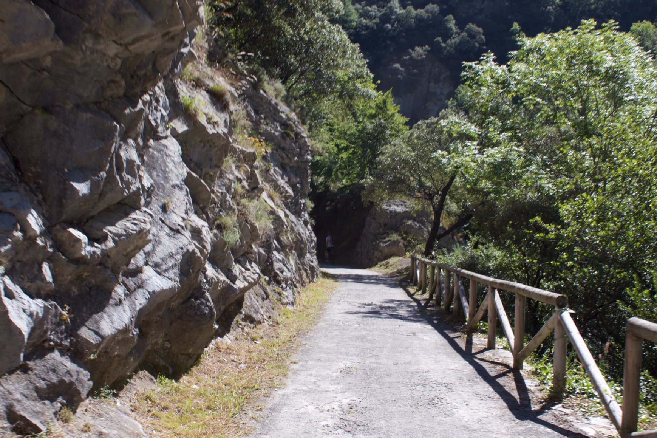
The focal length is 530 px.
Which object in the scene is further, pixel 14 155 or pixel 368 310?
pixel 368 310

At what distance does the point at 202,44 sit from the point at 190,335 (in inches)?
224

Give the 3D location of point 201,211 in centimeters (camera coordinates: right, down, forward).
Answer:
(-174, -11, 736)

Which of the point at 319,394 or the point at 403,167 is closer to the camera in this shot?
the point at 319,394

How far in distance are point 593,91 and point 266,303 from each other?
9.65m

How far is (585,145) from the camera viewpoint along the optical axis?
479 inches

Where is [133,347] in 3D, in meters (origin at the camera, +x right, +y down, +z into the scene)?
(-1.85, 1.22, 5.11)

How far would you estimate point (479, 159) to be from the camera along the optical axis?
582 inches

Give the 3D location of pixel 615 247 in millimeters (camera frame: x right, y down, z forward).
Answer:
(4644, 466, 8478)

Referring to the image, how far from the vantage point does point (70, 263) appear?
428 centimetres

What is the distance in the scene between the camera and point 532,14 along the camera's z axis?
68675mm

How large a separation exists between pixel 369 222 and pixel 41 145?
94.8 feet

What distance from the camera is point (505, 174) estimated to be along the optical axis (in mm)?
13833

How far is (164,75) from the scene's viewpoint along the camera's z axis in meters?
6.34

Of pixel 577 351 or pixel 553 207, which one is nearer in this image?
pixel 577 351

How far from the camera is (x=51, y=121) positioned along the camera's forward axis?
4.30m

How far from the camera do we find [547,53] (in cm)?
1502

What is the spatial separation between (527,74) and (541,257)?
274 inches

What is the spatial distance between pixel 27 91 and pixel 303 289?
35.2ft

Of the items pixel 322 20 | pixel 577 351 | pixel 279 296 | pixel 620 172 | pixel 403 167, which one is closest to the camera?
pixel 577 351

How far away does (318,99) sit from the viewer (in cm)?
2155

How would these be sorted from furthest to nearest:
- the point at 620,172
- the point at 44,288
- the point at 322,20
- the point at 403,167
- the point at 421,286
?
1. the point at 403,167
2. the point at 322,20
3. the point at 421,286
4. the point at 620,172
5. the point at 44,288

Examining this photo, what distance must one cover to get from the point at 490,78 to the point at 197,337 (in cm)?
1429
